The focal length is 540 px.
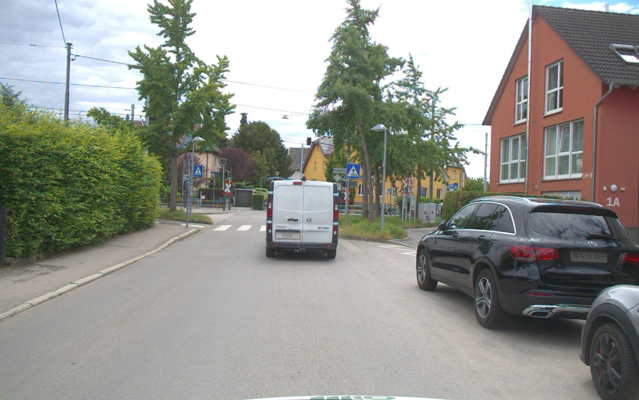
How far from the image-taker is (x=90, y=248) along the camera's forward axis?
1466cm

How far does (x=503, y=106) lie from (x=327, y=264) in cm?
1859

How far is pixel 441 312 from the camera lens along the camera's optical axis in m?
7.45

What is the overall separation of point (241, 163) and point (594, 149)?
61255mm

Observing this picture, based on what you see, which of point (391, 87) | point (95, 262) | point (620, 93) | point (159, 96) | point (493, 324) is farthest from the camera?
point (391, 87)

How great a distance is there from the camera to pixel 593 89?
2045 cm

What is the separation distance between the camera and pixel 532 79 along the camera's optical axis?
81.7 feet

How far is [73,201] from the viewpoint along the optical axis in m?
13.2

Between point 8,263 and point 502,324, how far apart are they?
31.0 feet

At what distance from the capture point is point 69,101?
28018mm

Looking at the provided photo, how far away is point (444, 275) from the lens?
32.9ft

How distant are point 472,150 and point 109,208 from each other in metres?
30.1

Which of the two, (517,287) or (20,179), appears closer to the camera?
(517,287)

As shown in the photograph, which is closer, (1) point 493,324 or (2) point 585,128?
(1) point 493,324

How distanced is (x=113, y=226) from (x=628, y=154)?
18.3 meters

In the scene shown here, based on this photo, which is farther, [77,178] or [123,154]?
[123,154]

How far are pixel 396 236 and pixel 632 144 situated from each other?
369 inches

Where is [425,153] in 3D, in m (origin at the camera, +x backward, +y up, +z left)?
(-30.11, 2.33, -5.65)

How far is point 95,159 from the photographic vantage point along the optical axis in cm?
1430

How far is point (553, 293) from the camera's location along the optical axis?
600 centimetres

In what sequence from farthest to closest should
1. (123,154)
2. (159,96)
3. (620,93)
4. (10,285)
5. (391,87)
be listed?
(391,87) > (159,96) > (620,93) > (123,154) > (10,285)

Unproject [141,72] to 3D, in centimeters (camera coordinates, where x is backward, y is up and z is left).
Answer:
(-2932, 647, 998)

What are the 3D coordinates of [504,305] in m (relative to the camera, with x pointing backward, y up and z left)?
(-6.48, -1.25, -2.17)
